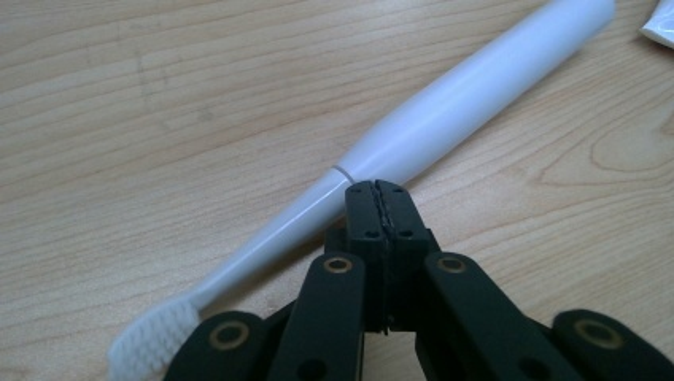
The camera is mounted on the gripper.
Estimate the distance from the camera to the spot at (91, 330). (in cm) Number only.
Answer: 10.3
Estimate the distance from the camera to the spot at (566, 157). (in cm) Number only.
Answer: 14.4
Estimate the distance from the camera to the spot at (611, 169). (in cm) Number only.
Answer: 14.4
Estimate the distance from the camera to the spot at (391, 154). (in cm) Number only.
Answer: 10.6
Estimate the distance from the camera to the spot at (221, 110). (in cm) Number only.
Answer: 13.7
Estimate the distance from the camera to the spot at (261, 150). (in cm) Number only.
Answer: 13.1
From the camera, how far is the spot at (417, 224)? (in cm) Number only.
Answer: 8.2
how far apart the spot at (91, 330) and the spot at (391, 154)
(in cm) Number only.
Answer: 10.5
